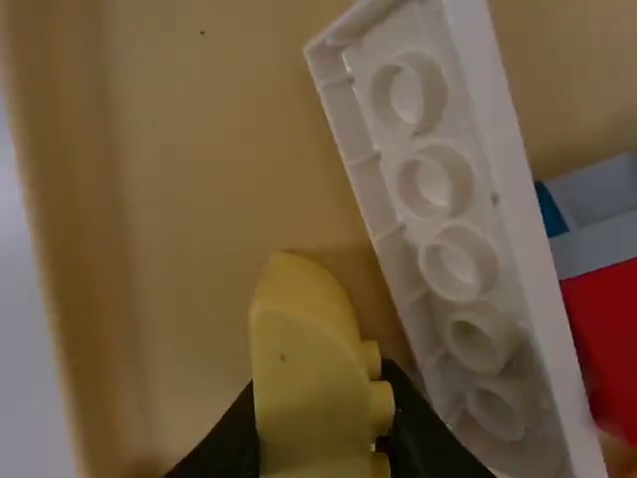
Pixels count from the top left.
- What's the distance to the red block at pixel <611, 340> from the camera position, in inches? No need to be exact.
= 3
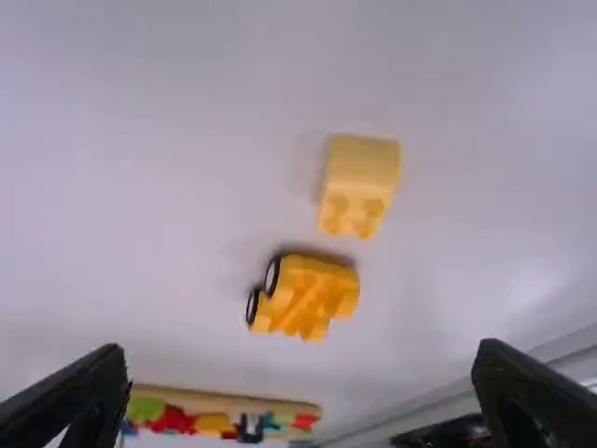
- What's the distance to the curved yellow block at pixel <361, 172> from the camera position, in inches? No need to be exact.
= 7
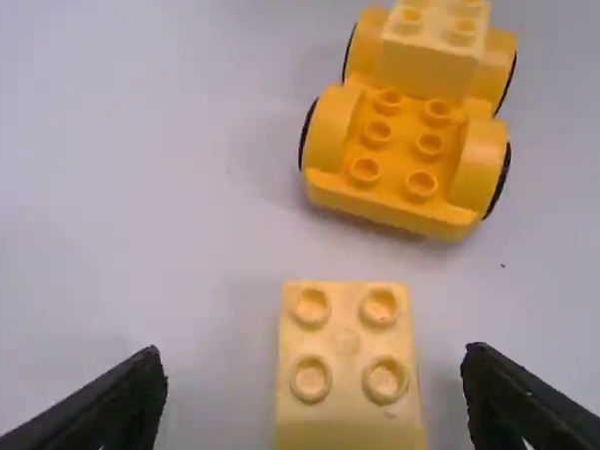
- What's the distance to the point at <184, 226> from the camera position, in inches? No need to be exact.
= 5
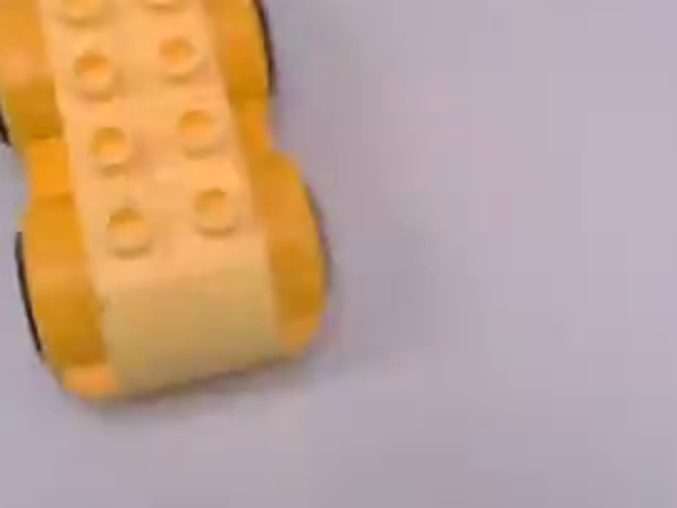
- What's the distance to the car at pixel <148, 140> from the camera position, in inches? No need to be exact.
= 7
